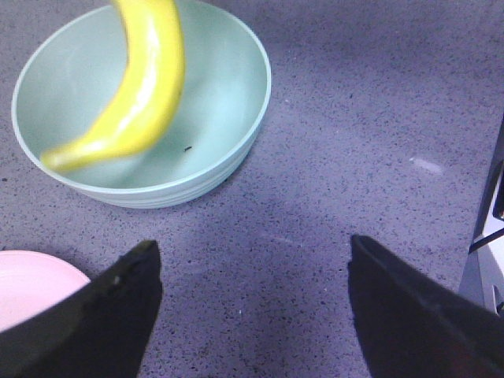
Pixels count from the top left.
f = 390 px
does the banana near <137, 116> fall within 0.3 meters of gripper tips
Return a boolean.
true
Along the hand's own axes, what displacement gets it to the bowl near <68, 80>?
left by 0.155 meters; up by 0.028 meters; forward by 0.251 meters
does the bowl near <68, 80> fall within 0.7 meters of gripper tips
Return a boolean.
true
